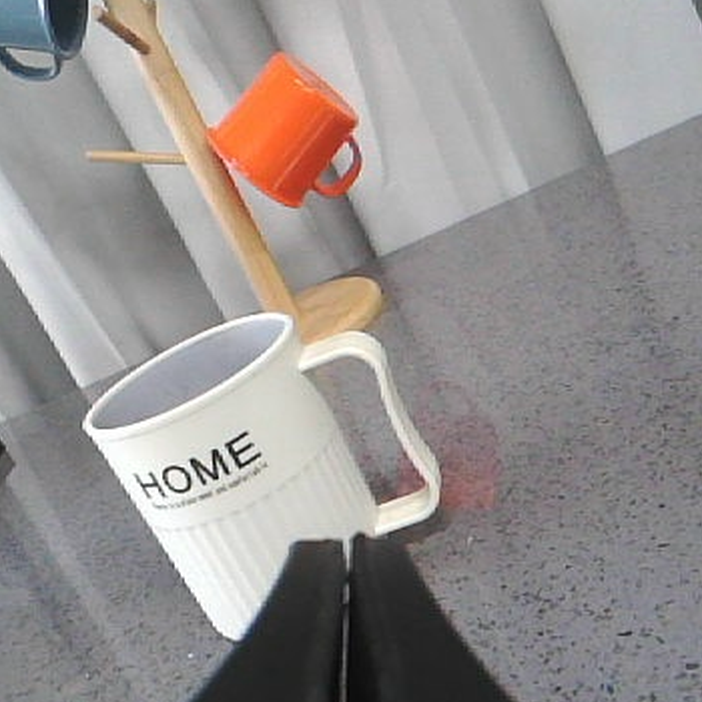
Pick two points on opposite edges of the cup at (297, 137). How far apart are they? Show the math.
True size: about 7.5 cm
Endpoints: (257, 185), (336, 92)
Size in pixels = sqrt((336 - 257)^2 + (185 - 92)^2) = 122 px
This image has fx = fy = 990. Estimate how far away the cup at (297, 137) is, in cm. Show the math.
Depth = focal length * true size / size in pixels = 990 * 7.5 / 122 = 60.9 cm
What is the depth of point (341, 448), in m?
0.36
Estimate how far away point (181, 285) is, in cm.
79.8
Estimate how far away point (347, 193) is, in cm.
73.5
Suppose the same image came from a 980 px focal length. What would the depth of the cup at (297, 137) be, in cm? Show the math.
Depth = focal length * true size / size in pixels = 980 * 7.5 / 122 = 60.2 cm
